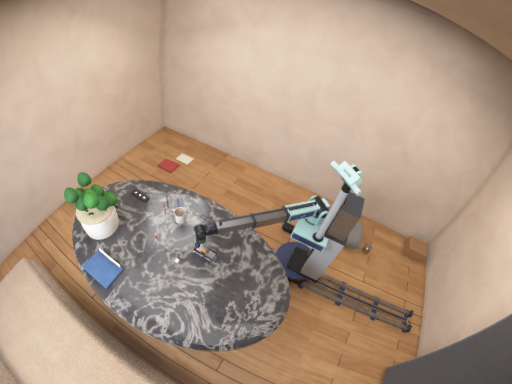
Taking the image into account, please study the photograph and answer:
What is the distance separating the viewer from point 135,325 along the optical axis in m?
1.347

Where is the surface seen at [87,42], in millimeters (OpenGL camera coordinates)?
(-1817, 1612, -2050)

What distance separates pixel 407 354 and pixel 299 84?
3241 mm

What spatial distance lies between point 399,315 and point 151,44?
15.075 feet

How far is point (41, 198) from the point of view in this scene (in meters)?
2.340

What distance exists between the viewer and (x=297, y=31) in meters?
2.331

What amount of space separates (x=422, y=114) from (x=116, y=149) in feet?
12.783

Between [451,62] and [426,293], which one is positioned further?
[426,293]

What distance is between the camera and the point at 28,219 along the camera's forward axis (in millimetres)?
2222

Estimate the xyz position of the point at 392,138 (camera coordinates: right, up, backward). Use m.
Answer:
(1.525, 0.598, -2.577)

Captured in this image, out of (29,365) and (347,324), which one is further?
(347,324)

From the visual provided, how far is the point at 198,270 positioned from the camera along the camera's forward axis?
167.5 centimetres

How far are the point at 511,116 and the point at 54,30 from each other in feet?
15.313

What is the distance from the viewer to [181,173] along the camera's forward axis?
134.56 inches

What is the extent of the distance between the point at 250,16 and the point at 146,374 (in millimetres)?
3461

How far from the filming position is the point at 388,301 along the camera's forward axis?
252.6cm

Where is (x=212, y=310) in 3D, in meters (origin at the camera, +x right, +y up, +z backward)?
(-0.274, -0.745, -1.497)

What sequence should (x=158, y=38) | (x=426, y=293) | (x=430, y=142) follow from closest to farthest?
(x=430, y=142), (x=426, y=293), (x=158, y=38)

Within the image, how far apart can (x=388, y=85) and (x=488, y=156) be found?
143.8cm

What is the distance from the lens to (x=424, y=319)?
91.91 inches

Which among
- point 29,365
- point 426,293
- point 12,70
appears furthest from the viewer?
point 426,293

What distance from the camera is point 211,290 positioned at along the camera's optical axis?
1.591m

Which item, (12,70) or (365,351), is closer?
(12,70)
